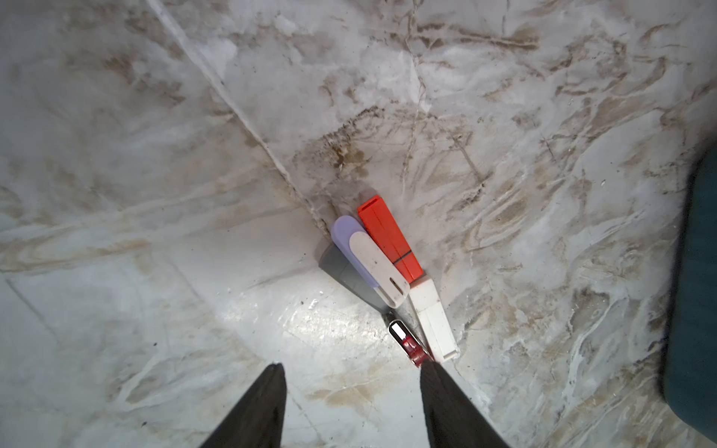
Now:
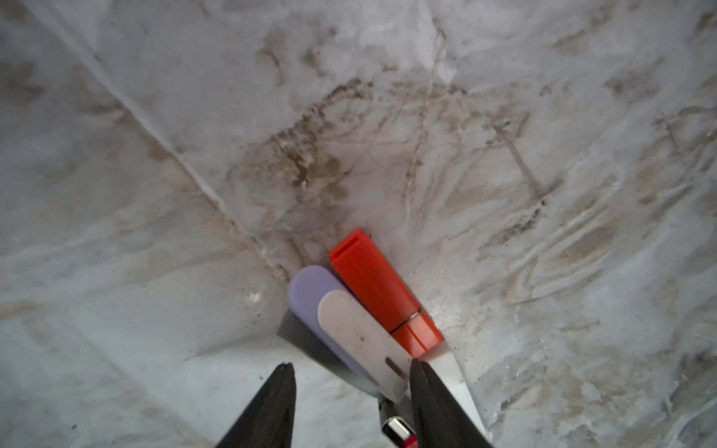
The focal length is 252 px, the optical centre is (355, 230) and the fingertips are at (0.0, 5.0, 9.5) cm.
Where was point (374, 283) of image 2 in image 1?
[384, 229]
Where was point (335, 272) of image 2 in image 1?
[360, 220]
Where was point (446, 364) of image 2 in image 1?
[428, 289]
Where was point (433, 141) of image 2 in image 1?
[419, 144]
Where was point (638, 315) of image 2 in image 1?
[544, 261]
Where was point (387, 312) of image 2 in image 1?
[390, 250]
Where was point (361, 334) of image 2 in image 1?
[375, 259]
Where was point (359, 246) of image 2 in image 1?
[377, 204]
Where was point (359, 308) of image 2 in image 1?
[374, 244]
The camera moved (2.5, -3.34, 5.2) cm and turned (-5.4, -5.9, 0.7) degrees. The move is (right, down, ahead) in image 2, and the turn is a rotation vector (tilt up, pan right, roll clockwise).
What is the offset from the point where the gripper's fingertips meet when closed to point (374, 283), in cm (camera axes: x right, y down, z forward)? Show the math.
Same point in image 1: (384, 229)
Lens distortion: small
With the camera's turn undone = (384, 229) rotated by (5.4, 5.9, -0.7) degrees = (411, 204)
Shift in y = 204 − 283 = -79 px
Pixels from centre = 204 − 230 = -26 px
Depth = (focal length × move down − pixels from centre × move ahead) ÷ shift = (252 × (-3.34) − (-26) × 5.2) ÷ (-79) = (-841.68 − (-135.2)) ÷ (-79) = -706.48 ÷ (-79) = 8.9 cm
Right of the camera ≈ 0.7 cm
Down from the camera ≈ 1.7 cm
Offset = (right, down, depth) − fingertips = (0.7, 1.7, 8.9) − (0.0, 5.0, 9.5) = (0.7, -3.3, -0.6) cm
Between the fingers? no
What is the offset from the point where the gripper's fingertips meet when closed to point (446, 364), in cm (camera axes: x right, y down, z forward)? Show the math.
Same point in image 1: (428, 289)
Lens distortion: small
With the camera's turn undone = (428, 289) rotated by (5.4, 5.9, -0.7) degrees = (456, 265)
Shift in y = 265 − 364 = -99 px
Pixels from centre = 265 − 230 = 35 px
Depth = (focal length × move down − pixels from centre × move ahead) ÷ shift = (252 × (-3.34) − 35 × 5.2) ÷ (-99) = (-841.68 − 182) ÷ (-99) = -1023.68 ÷ (-99) = 10.3 cm
Right of the camera ≈ 3.7 cm
Down from the camera ≈ 5.1 cm
Offset = (right, down, depth) − fingertips = (3.7, 5.1, 10.3) − (0.0, 5.0, 9.5) = (3.7, 0.1, 0.8) cm
Between the fingers? maybe
